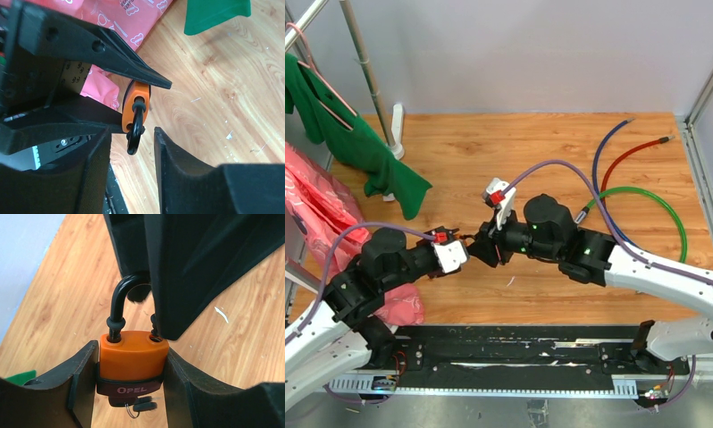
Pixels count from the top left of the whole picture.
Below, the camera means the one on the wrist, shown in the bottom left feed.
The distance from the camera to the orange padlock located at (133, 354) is 110 mm.
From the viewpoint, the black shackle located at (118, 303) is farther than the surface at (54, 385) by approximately 31 mm.
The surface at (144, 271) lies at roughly 96 mm from the camera.
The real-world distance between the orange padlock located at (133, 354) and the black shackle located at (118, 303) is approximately 32 mm.
